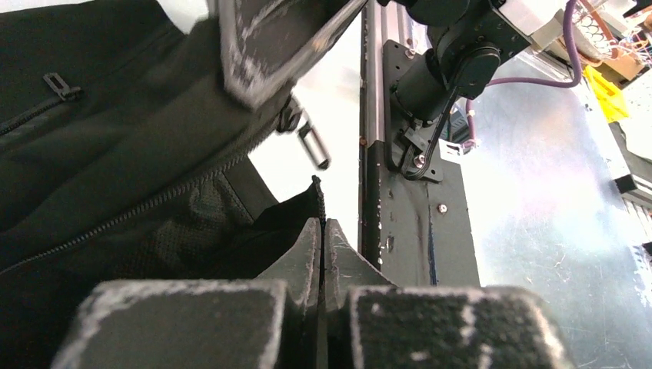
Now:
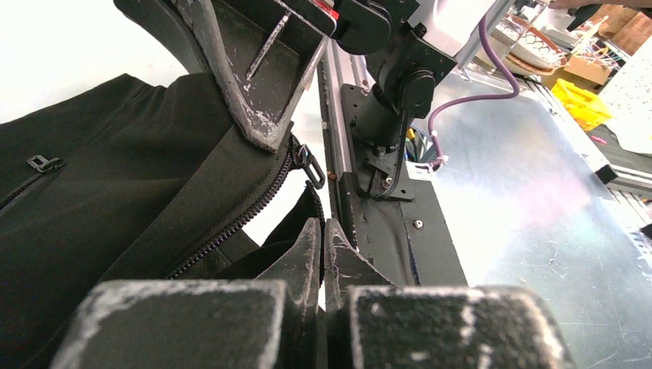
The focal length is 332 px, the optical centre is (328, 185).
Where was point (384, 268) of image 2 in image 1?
[402, 250]
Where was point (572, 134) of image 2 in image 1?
[601, 135]
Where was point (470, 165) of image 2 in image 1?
[499, 153]
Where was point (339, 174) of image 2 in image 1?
[370, 140]
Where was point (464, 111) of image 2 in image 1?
[503, 92]
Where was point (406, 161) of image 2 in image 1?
[439, 139]
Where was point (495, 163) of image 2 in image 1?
[523, 154]
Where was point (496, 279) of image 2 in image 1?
[505, 275]
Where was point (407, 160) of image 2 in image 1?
[440, 137]
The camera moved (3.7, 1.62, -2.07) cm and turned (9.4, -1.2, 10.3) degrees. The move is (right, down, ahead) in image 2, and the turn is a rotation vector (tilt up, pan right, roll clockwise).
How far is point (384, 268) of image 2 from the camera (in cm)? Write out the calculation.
Match in image 1: (402, 250)
Lens distortion: small
Corrected for the turn = (402, 250) rotated by (-9.4, 1.2, -10.3) degrees = (429, 293)
Disparity in x = 429 - 384 = 45 px
Pixels from centre = 429 - 328 = 101 px
Depth = (focal length * move right - pixels from centre * move ahead) / disparity = (332 * 3.7 - 101 * (-2.07)) / 45 = (1228.4 - (-209.07)) / 45 = 1437.47 / 45 = 31.9 cm
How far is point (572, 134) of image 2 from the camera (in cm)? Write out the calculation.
Match in image 1: (601, 135)
Lens distortion: small
Corrected for the turn = (601, 135) rotated by (-9.4, 1.2, -10.3) degrees = (598, 141)
Disparity in x = 598 - 572 = 26 px
Pixels from centre = 598 - 328 = 270 px
Depth = (focal length * move right - pixels from centre * move ahead) / disparity = (332 * 3.7 - 270 * (-2.07)) / 26 = (1228.4 - (-558.9)) / 26 = 1787.3 / 26 = 68.7 cm
